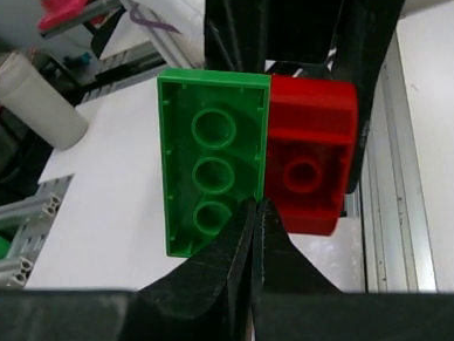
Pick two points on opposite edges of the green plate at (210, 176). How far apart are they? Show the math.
True size ≈ 3.2 cm
Edge pixels: (162, 163), (265, 163)
Size in the image = 265 − 162 = 103 px
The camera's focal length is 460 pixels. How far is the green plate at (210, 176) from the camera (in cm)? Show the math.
Depth = focal length × true size ÷ size in the image = 460 × 3.2 ÷ 103 = 14.3 cm
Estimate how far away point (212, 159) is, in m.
0.141
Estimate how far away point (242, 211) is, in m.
0.128
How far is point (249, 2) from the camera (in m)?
0.166
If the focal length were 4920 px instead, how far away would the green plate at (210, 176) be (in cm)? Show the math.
Depth = focal length × true size ÷ size in the image = 4920 × 3.2 ÷ 103 = 152.9 cm
